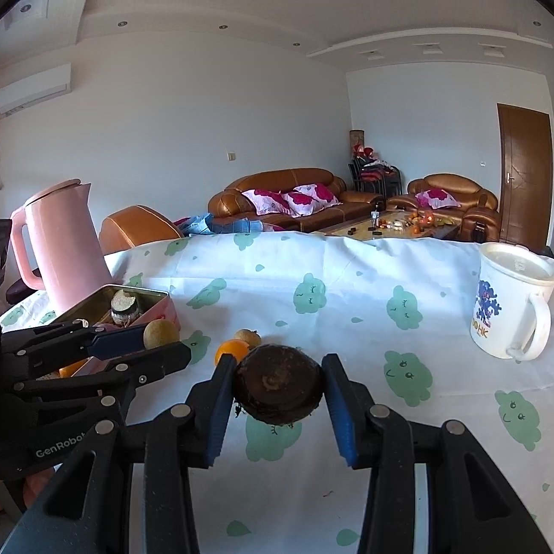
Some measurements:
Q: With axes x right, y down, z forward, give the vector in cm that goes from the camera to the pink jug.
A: -35.0, -9.7, 31.0
